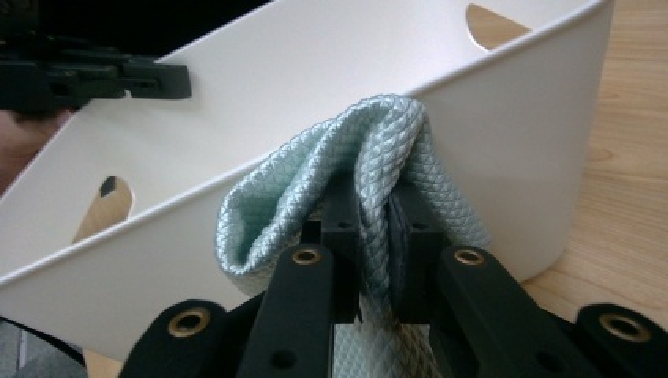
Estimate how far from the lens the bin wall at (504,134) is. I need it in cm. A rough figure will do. ~10 cm
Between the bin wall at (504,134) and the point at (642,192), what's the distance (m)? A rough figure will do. ~0.17 m
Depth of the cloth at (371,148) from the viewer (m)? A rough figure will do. ~0.09 m
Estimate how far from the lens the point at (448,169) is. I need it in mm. ~106 mm
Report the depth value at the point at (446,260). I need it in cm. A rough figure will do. ~7 cm
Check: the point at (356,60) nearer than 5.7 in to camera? no
